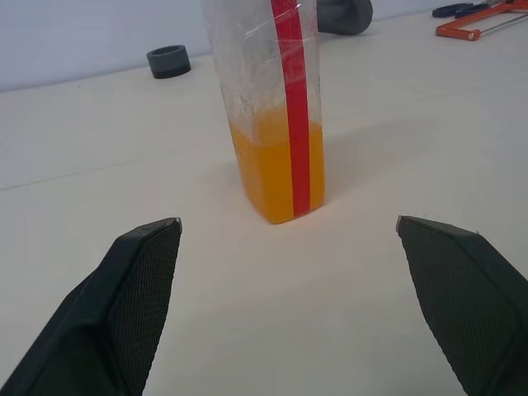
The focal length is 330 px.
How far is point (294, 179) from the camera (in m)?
0.196
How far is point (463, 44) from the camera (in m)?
0.448
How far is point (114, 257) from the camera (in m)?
0.070
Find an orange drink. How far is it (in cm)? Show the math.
Location: (276, 177)
Edge pixels: (227, 112), (320, 107)
Size in pixels = sqrt((320 - 227)^2 + (112 - 107)^2) = 93 px
True size ≈ 5.5 cm
Depth = focal length * true size / size in pixels = 330 * 5.5 / 93 = 19.5 cm
